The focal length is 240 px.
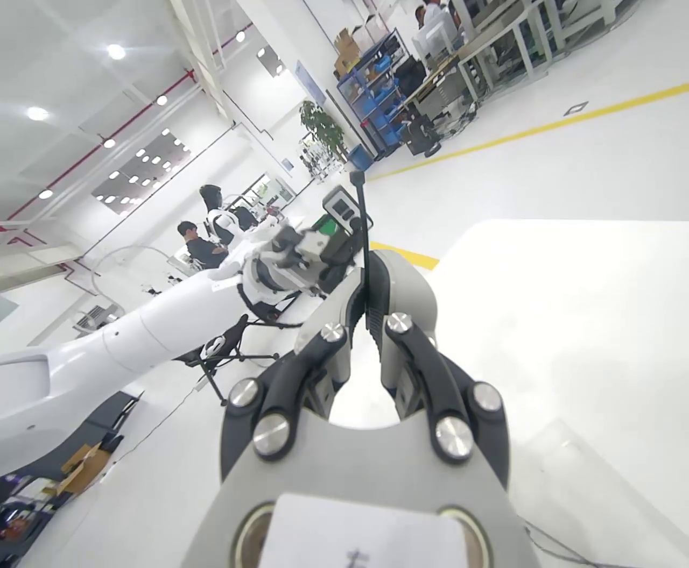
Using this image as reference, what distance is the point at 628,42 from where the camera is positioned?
2.000 meters

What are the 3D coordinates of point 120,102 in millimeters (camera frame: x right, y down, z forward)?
(-4544, -3035, 4443)

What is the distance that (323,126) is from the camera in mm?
4800

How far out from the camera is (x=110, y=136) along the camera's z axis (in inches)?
185.75

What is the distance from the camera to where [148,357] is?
319 millimetres

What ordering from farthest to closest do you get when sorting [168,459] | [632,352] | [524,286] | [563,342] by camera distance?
1. [168,459]
2. [524,286]
3. [563,342]
4. [632,352]

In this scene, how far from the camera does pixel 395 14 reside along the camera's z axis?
4.269 m

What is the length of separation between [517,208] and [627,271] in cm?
144.0

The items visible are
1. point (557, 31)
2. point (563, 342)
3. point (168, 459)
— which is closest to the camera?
point (563, 342)

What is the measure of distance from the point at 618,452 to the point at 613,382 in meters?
0.060

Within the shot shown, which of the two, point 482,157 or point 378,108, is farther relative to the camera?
point 378,108

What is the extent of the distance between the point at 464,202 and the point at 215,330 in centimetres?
203.0

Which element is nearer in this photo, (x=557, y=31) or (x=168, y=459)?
(x=168, y=459)

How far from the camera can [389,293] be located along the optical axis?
97 mm

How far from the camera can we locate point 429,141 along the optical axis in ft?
11.265

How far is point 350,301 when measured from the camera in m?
0.100

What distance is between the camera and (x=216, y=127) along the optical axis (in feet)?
18.013

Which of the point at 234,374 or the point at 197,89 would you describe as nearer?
the point at 234,374

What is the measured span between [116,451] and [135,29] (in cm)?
617.0

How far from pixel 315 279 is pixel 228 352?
7.925 feet

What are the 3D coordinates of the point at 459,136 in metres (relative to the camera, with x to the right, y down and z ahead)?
(1.242, -1.697, 3.129)

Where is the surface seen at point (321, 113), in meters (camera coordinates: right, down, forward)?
(-0.859, -2.978, 4.659)

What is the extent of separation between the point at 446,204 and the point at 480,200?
348 millimetres
